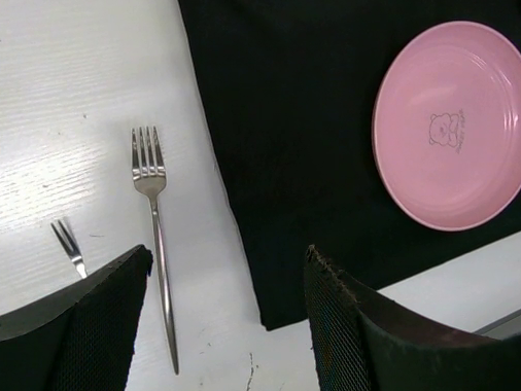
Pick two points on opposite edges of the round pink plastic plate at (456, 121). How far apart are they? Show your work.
Physical size ≈ 20.1 cm
Edges: (456, 22), (456, 229)
Apparent size = 229 − 22 = 207 px
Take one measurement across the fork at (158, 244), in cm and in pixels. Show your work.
Physical size ≈ 22.3 cm
Edges: (142, 127), (177, 374)
Apparent size = √((177 − 142)² + (374 − 127)²) = 249 px
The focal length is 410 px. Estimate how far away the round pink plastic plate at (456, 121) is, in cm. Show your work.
Depth = focal length × physical size / apparent size = 410 × 20.1 / 207 = 39.8 cm
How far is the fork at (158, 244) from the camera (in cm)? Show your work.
Depth = focal length × physical size / apparent size = 410 × 22.3 / 249 = 36.7 cm
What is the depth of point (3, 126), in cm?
30.7
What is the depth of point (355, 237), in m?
0.397
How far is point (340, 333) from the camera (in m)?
0.097
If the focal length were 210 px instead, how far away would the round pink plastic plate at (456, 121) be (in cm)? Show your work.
Depth = focal length × physical size / apparent size = 210 × 20.1 / 207 = 20.4 cm
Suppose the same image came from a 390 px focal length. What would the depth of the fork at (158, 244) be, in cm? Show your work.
Depth = focal length × physical size / apparent size = 390 × 22.3 / 249 = 34.9 cm
